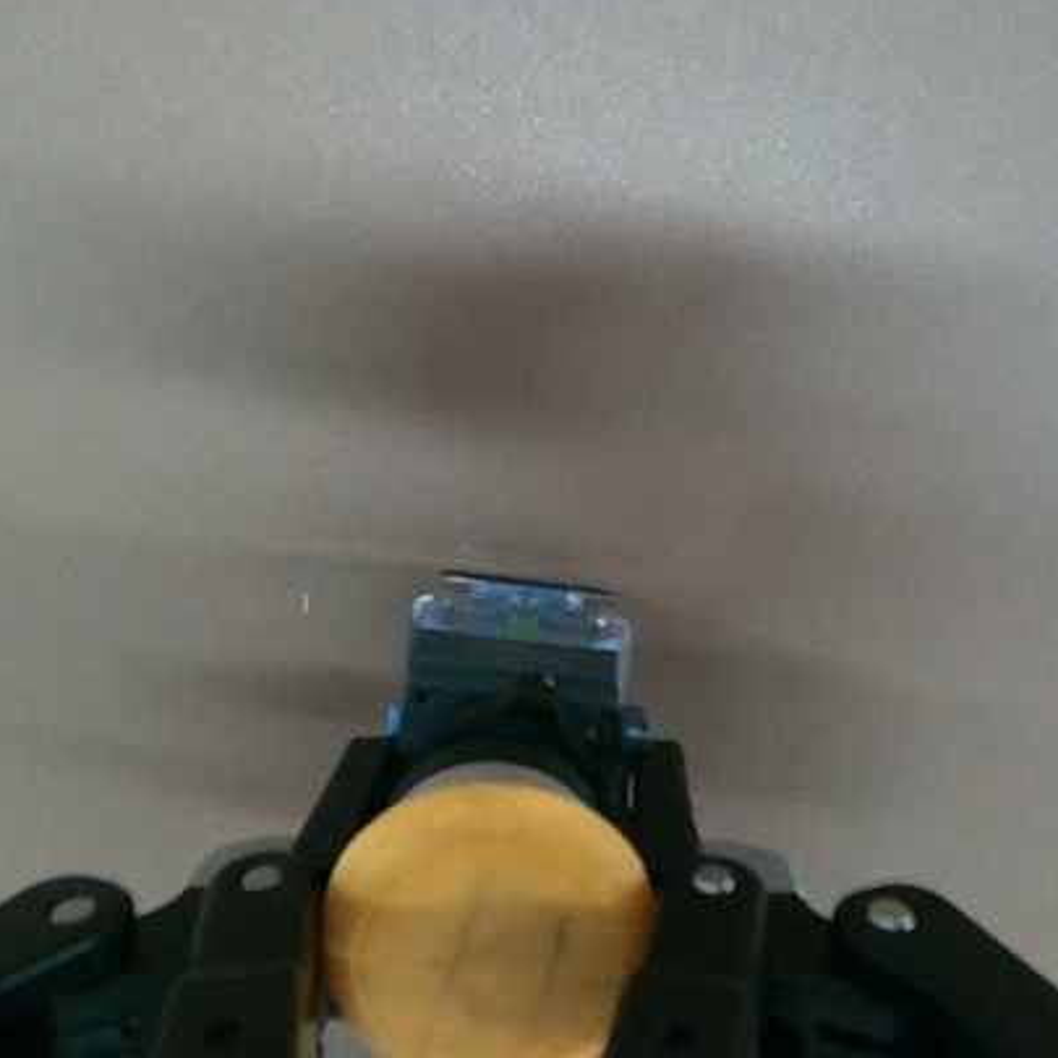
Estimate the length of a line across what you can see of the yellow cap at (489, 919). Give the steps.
Real size ≈ 3.7 cm
Edge pixels: (325, 919), (651, 919)
Apparent size = 651 - 325 = 326 px
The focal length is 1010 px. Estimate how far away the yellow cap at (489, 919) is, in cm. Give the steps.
Depth = focal length × real size / apparent size = 1010 × 3.7 / 326 = 11.5 cm
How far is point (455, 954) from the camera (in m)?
0.113
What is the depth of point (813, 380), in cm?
17.6
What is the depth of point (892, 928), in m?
0.106
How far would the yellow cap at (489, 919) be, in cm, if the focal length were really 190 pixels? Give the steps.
Depth = focal length × real size / apparent size = 190 × 3.7 / 326 = 2.2 cm
